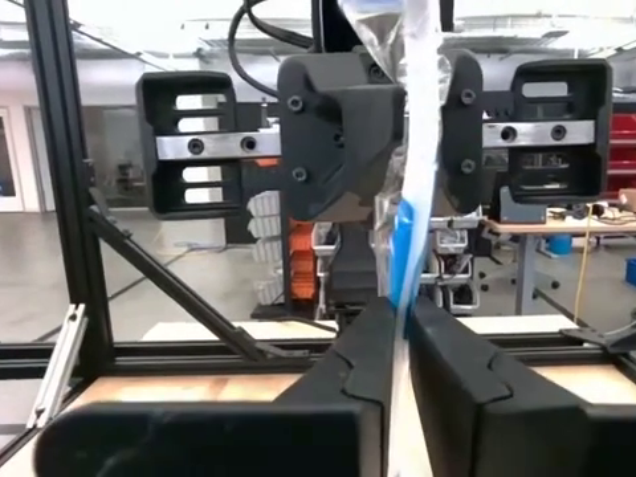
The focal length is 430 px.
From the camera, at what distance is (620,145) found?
12.518ft

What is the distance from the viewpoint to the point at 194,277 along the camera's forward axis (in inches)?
147.76

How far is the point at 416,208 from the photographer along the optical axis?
8.9cm

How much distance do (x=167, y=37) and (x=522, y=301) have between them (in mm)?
4283

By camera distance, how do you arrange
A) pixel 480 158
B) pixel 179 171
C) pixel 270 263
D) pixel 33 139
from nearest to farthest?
1. pixel 480 158
2. pixel 179 171
3. pixel 270 263
4. pixel 33 139

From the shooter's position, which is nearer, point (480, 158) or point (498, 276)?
point (480, 158)

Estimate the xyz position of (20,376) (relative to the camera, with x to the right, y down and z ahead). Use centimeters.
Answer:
(-40.7, 19.1, 62.1)

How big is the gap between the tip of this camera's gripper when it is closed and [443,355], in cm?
3.6

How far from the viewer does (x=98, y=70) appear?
4.59 metres

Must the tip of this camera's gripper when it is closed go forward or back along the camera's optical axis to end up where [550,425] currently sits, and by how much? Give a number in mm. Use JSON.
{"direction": "back", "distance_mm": 69}

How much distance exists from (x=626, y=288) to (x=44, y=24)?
3765 mm

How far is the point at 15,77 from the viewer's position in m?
4.88

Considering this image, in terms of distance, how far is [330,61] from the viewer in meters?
0.15

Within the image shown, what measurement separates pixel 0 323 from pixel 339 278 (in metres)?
2.98

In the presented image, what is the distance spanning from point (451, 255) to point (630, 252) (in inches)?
119.27

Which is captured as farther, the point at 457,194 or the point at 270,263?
the point at 270,263

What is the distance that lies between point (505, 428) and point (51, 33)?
25.38 inches

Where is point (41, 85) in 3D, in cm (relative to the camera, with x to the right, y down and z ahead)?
(-32.9, -18.4, 54.0)

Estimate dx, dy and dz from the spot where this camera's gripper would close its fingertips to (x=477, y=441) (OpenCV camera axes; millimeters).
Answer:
(1, 9, -51)

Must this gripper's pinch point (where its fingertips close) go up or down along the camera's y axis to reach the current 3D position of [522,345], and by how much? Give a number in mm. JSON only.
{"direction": "down", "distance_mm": 139}

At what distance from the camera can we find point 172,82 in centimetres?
16.7

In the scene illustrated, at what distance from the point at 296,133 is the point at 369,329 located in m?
0.09

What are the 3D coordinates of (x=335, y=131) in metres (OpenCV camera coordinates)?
(0.007, -0.037, 0.147)

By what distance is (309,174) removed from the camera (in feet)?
0.50

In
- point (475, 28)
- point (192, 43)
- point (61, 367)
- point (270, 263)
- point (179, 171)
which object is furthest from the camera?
point (192, 43)

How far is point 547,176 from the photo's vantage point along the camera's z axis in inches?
6.84

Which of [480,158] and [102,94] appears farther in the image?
[102,94]
